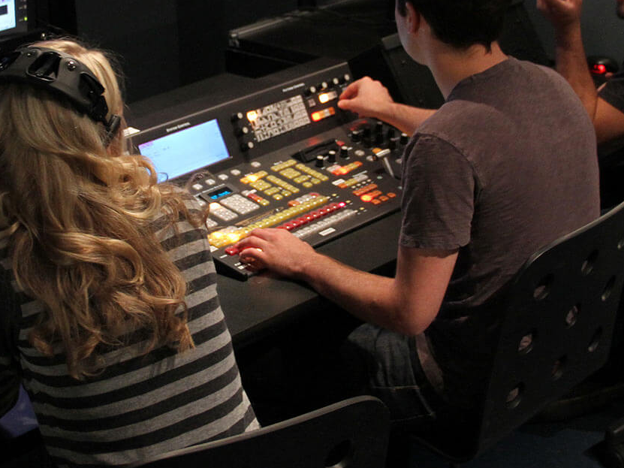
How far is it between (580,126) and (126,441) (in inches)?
37.6

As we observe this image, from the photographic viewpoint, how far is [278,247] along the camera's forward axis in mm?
2141

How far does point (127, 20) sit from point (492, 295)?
332 centimetres

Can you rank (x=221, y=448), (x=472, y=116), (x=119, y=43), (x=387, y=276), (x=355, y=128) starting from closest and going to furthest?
(x=221, y=448) < (x=472, y=116) < (x=387, y=276) < (x=355, y=128) < (x=119, y=43)

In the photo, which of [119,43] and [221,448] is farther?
[119,43]

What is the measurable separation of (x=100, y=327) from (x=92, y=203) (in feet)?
0.52

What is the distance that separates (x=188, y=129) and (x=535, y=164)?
32.5 inches

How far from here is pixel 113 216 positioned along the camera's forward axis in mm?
1495

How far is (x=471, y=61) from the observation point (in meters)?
2.00

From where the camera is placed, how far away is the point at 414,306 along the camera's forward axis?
6.34 ft

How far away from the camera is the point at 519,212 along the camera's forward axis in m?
1.93

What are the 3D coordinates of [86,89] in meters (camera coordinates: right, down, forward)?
(-0.29, -0.19, 1.51)

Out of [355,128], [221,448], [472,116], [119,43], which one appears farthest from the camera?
[119,43]

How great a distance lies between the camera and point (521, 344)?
200 centimetres

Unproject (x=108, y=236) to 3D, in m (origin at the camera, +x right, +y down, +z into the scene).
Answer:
(-0.26, 0.00, 1.50)

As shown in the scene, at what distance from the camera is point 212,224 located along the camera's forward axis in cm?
230

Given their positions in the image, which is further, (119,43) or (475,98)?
(119,43)

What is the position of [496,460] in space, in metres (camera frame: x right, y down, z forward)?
(0.46, 0.56, 2.94)

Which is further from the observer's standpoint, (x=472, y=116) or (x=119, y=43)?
(x=119, y=43)

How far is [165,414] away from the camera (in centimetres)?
153

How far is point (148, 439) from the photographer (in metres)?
1.53

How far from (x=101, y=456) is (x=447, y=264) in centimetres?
67

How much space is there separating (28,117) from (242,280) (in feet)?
2.42
